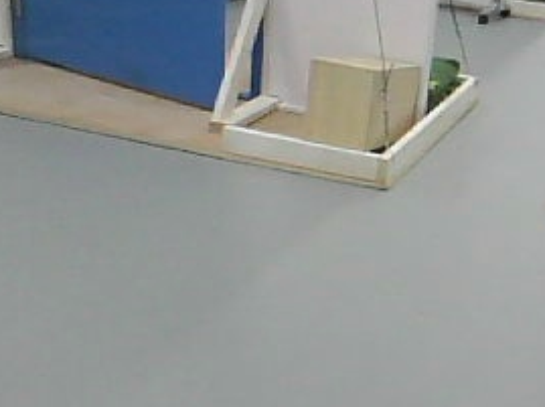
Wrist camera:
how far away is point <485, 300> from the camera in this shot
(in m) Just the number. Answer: 2.25
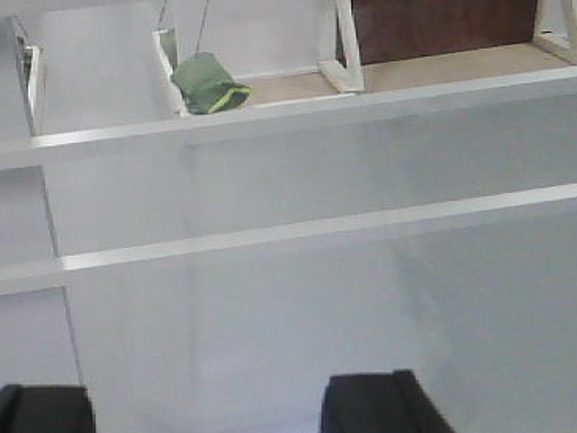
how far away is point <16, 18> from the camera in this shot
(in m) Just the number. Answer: 0.33
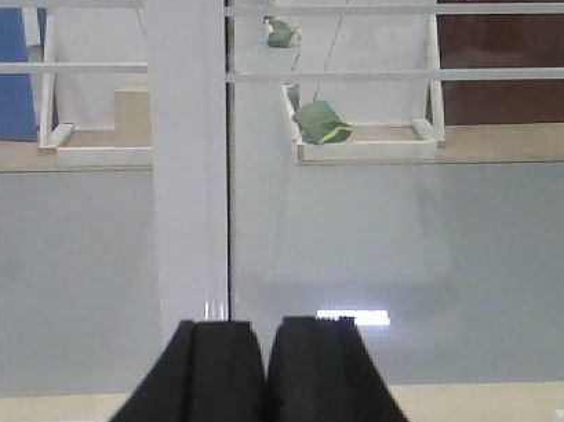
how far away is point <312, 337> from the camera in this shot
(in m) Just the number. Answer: 0.10
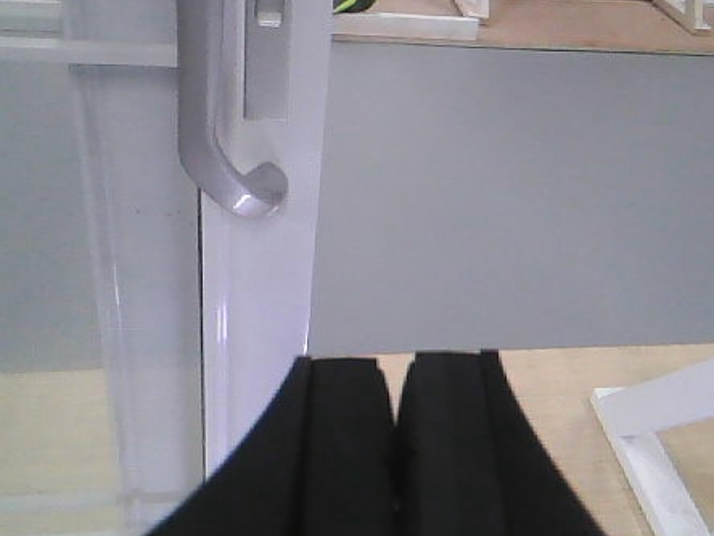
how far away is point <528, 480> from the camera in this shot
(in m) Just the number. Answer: 0.09
